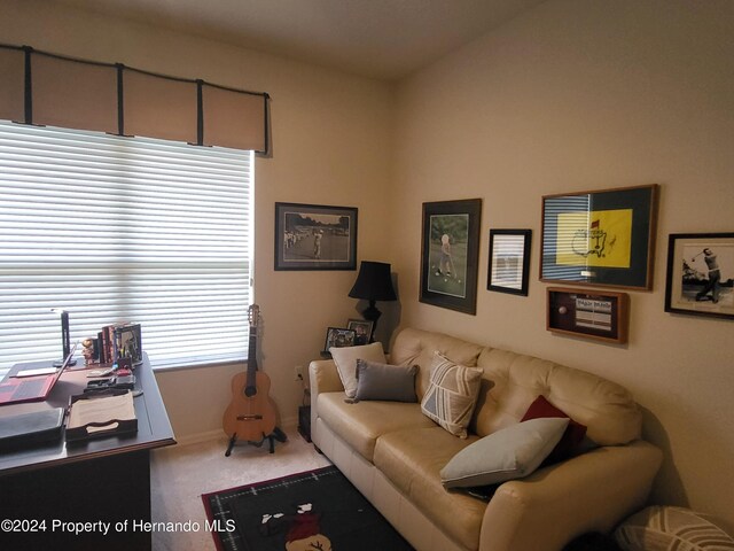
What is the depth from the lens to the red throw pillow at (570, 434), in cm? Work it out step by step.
Edge pixels: (522, 416), (575, 455)
Physical size across the view: about 28.5 cm
Size in the image = sqrt((575 - 522)^2 + (455 - 416)^2) = 66 px
Focal length: about 420 px
Distance from the camera = focal length * physical size / size in the image = 420 * 28.5 / 66 = 181.4 cm
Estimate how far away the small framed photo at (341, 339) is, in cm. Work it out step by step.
Edge pixels: (325, 339), (355, 339)
Physical size across the view: about 25.2 cm
Size in the image = 355 - 325 = 30 px
Distance from the camera = focal length * physical size / size in the image = 420 * 25.2 / 30 = 352.8 cm
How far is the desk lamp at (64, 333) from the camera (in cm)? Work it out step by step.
Edge pixels: (58, 308), (71, 365)
Physical size across the view: about 34.7 cm
Size in the image = sqrt((71 - 58)^2 + (365 - 308)^2) = 58 px
Distance from the camera = focal length * physical size / size in the image = 420 * 34.7 / 58 = 251.3 cm
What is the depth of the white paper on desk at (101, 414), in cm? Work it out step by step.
Edge pixels: (66, 421), (135, 410)
Physical size across the view: about 28.7 cm
Size in the image = sqrt((135 - 66)^2 + (421 - 410)^2) = 70 px
Distance from the camera = focal length * physical size / size in the image = 420 * 28.7 / 70 = 172.2 cm
